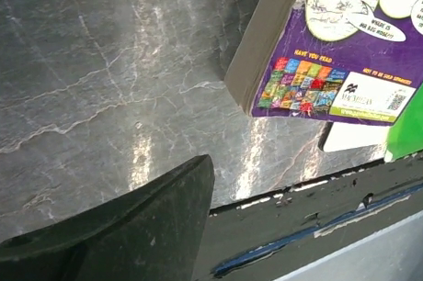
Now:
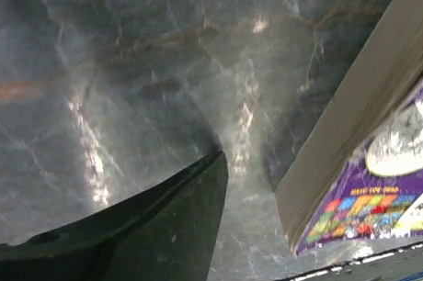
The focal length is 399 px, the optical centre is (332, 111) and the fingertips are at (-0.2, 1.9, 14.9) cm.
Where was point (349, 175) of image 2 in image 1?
[294, 28]
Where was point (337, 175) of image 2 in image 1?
[285, 23]
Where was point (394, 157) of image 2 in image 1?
[327, 17]
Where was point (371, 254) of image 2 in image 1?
[309, 180]
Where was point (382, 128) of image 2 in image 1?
out of view
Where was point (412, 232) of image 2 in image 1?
[344, 120]
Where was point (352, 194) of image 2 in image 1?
[296, 54]
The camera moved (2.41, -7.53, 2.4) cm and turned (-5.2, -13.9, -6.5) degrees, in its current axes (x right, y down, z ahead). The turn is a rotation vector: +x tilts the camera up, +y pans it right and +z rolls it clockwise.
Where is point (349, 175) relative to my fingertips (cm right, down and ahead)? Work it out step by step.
Match in image 1: (294, 28)
Lens distortion: small
With the camera's turn undone = (294, 28) rotated by (5.2, 13.9, 6.5) degrees = (404, -10)
Disparity in y = -10 - 175 = -185 px
Pixels from centre = -10 - 111 = -121 px
Depth = (focal length * move down - pixels from centre * move ahead) / disparity = (399 * (-7.53) - (-121) * 2.4) / (-185) = (-3004.47 - (-290.4)) / (-185) = -2714.07 / (-185) = 14.7 cm
Right of the camera = (x - centre x) * depth / focal length = (349 - 332) * 14.7 / 399 = 0.6 cm
Down from the camera = (y - centre y) * depth / focal length = (175 - 111) * 14.7 / 399 = 2.4 cm
Offset = (right, down, depth) - fingertips = (0.6, 2.4, 14.7) - (-0.2, 1.9, 14.9) = (0.8, 0.5, -0.2) cm
If I closed now, would that point be between the fingertips? yes
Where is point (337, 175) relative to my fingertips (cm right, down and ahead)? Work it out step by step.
Match in image 1: (285, 23)
Lens distortion: small
With the camera's turn undone = (285, 23) rotated by (5.2, 13.9, 6.5) degrees = (395, -16)
Disparity in y = -16 - 175 = -191 px
Pixels from centre = -16 - 111 = -127 px
Depth = (focal length * move down - pixels from centre * move ahead) / disparity = (399 * (-7.53) - (-127) * 2.4) / (-191) = (-3004.47 - (-304.8)) / (-191) = -2699.67 / (-191) = 14.1 cm
Right of the camera = (x - centre x) * depth / focal length = (337 - 332) * 14.1 / 399 = 0.2 cm
Down from the camera = (y - centre y) * depth / focal length = (175 - 111) * 14.1 / 399 = 2.3 cm
Offset = (right, down, depth) - fingertips = (0.2, 2.3, 14.1) - (-0.2, 1.9, 14.9) = (0.4, 0.4, -0.8) cm
If I closed now, would that point be between the fingertips? yes
